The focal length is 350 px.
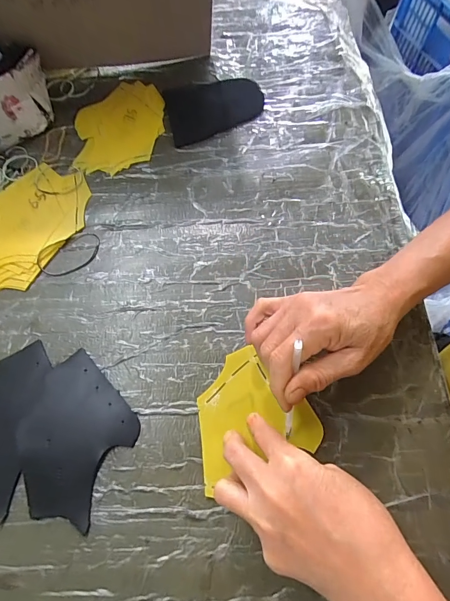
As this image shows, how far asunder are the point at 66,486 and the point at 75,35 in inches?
21.10

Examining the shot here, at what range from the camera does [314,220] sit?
1.266 feet

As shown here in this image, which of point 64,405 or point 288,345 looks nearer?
point 288,345

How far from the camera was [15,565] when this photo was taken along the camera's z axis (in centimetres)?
28.4

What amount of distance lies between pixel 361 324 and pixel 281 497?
0.128 m

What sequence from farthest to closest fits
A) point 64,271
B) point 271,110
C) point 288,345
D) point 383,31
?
point 383,31, point 271,110, point 64,271, point 288,345

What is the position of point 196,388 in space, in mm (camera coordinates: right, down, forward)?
(-27, 82, 329)

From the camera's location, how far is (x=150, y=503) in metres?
0.296

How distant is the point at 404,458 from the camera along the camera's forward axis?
0.955ft

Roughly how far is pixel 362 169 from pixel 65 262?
0.349 meters

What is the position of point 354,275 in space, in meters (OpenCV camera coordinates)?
(0.132, -0.025, 0.358)

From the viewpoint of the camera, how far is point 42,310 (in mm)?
369

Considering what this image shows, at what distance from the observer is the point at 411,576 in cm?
18.7

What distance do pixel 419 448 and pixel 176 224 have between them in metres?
0.318

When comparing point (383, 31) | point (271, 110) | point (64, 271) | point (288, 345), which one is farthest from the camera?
point (383, 31)

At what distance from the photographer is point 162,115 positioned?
1.490 ft

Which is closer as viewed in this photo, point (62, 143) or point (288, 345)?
point (288, 345)

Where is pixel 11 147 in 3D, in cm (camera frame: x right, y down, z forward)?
(-27.0, -19.3, 44.6)

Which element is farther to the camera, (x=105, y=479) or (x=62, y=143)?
(x=62, y=143)

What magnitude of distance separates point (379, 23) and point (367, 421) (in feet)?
2.578

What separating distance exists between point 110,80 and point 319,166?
12.31 inches

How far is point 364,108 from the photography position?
0.432 m

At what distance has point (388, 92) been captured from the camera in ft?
2.499
